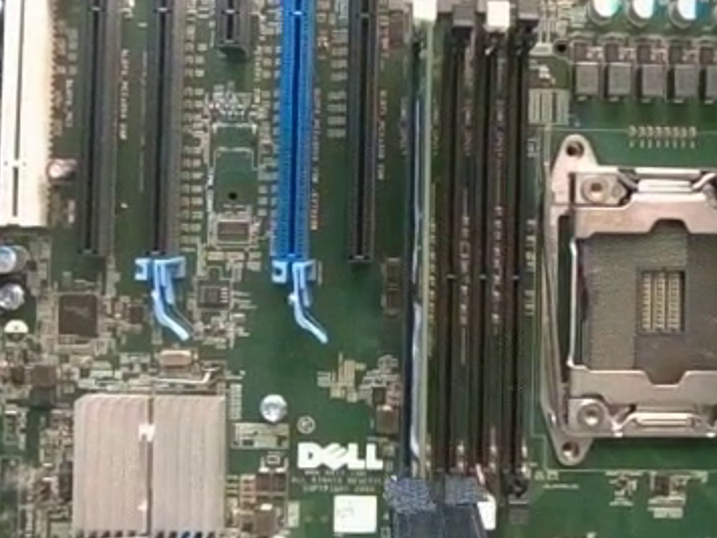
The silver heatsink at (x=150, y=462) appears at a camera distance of 9.8 in.
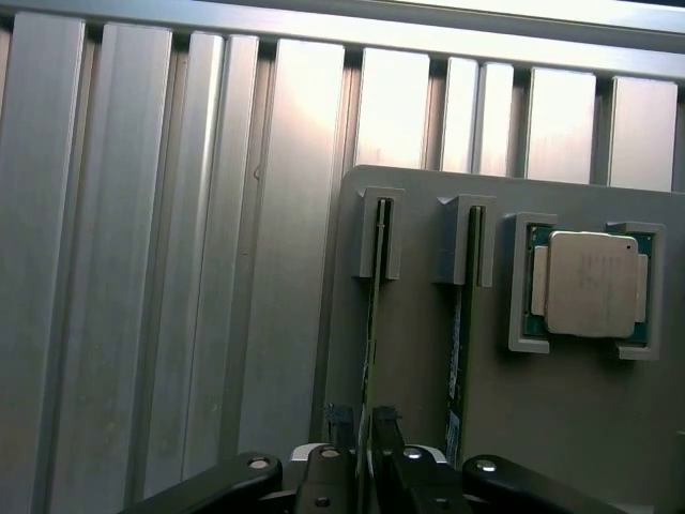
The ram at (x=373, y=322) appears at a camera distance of 6.6 in.
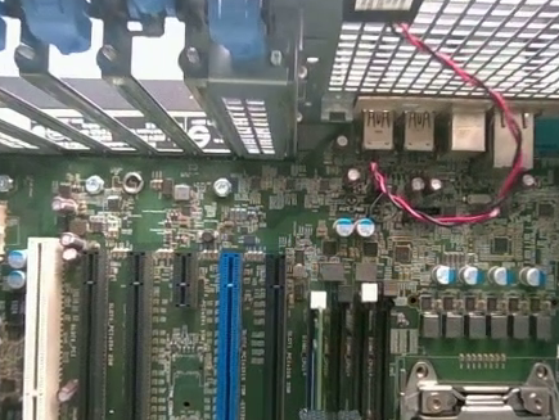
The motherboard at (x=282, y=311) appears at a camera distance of 8.8 in.
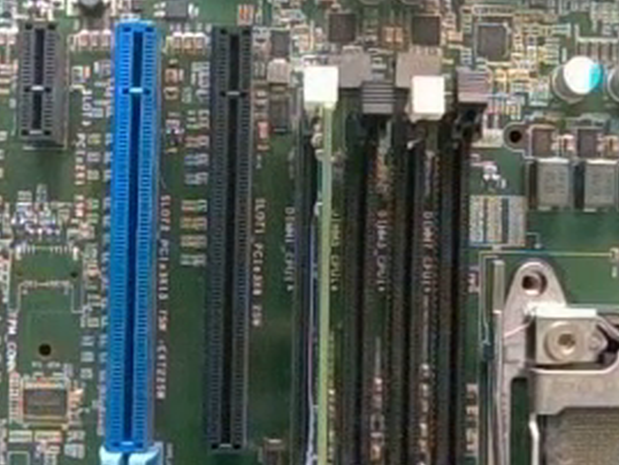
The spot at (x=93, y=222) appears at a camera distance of 7.8 in.
